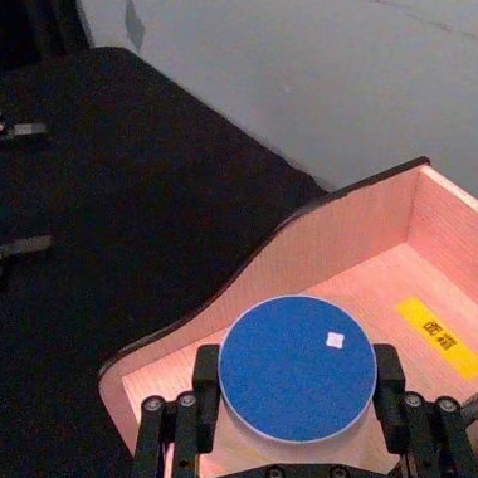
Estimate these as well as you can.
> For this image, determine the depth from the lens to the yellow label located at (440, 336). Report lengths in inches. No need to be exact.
9in or so.
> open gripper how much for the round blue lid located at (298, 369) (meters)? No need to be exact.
Something like 0.05m.
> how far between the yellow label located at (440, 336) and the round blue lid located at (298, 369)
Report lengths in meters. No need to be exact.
Around 0.12m, point to point.
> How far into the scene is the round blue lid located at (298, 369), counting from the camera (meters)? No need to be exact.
Roughly 0.15m.
